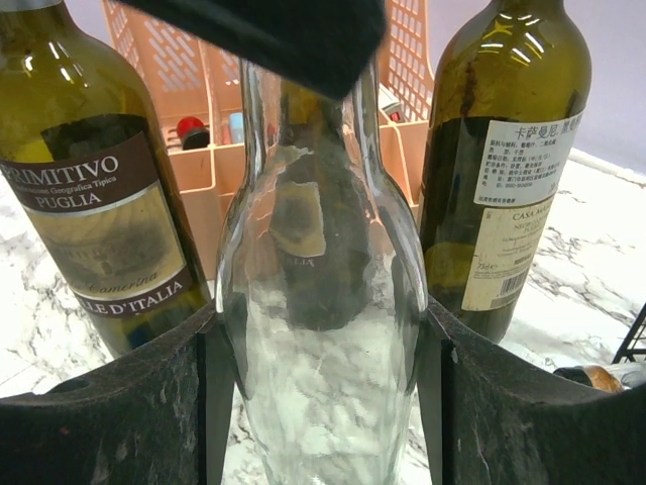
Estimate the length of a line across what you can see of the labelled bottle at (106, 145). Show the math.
Actual size ≈ 7.3 cm
Edge pixels: (17, 198), (155, 117)
Apparent size = sqrt((155 - 17)^2 + (198 - 117)^2) = 160 px
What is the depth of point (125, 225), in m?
0.21
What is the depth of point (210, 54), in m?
0.55
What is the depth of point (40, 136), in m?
0.18
